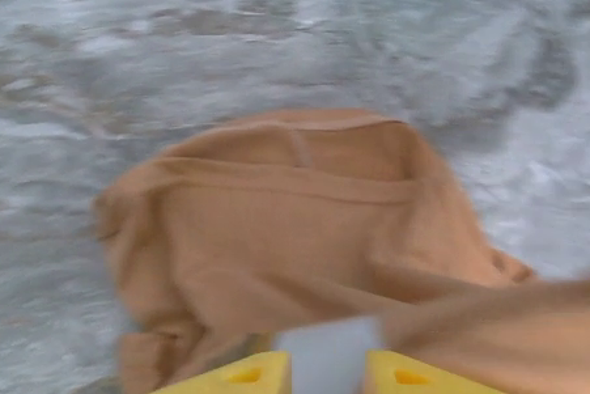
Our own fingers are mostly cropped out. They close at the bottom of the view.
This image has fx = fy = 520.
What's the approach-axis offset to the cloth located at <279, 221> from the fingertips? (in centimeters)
22.3
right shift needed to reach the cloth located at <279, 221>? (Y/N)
N
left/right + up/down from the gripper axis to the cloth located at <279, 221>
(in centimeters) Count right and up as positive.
[-3.0, -9.3]
